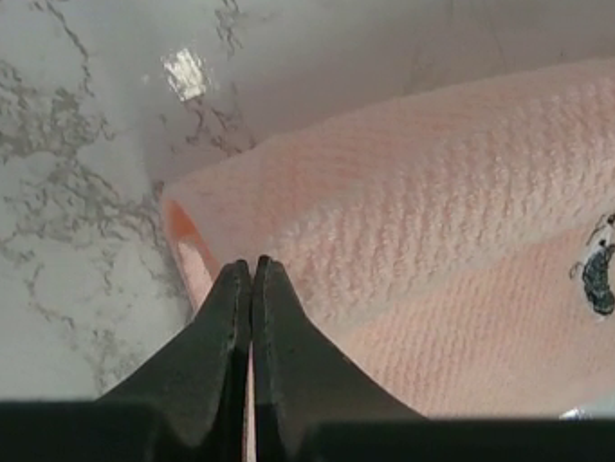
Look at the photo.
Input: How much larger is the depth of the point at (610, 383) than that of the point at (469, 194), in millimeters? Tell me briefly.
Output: Looks like 176 mm.
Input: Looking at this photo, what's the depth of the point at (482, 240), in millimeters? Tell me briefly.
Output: I'd say 182 mm.
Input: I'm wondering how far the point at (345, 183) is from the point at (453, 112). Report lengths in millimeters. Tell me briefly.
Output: Estimated: 42 mm.
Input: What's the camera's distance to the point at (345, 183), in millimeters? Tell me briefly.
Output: The point at (345, 183) sits about 178 mm away.
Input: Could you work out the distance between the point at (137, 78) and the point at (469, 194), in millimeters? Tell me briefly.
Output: Around 108 mm, point to point.
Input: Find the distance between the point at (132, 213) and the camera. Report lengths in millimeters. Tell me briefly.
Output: 227 mm, roughly.
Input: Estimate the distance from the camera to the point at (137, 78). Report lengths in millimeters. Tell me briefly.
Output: Close to 217 mm.
